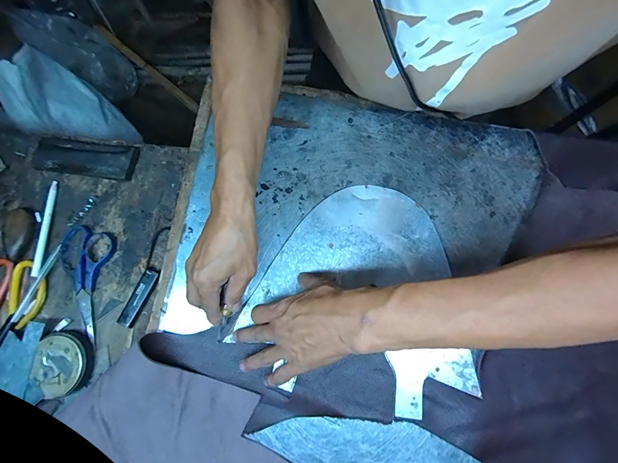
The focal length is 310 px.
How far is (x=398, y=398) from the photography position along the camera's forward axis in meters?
0.370

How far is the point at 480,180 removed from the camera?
43.3 centimetres

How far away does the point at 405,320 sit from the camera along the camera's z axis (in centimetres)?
24.3

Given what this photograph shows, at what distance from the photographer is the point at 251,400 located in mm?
369

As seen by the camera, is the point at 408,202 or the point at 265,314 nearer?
the point at 265,314

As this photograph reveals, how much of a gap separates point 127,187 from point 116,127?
74.5 cm

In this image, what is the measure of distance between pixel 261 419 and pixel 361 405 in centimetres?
12.2

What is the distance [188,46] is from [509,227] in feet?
5.357

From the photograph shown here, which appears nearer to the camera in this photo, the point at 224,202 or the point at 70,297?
the point at 224,202

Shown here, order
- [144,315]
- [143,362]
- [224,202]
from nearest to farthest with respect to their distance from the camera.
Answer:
[224,202]
[143,362]
[144,315]

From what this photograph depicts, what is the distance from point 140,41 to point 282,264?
5.081 ft

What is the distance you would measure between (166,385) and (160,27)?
1652 millimetres

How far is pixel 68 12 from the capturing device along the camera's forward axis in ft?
4.016

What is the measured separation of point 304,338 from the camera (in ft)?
0.967

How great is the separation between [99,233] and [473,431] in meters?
0.550

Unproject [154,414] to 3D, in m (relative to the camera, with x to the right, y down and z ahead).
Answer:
(-0.180, 0.214, 0.356)

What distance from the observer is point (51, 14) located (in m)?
1.176

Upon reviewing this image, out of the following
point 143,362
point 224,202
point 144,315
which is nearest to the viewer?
point 224,202

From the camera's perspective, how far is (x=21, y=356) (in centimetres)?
38.2

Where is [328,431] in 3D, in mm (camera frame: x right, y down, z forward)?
(23, 241, 367)

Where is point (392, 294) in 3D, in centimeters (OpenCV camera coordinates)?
(7.0, 5.3, 25.5)

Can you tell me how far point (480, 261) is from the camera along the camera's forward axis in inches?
15.79
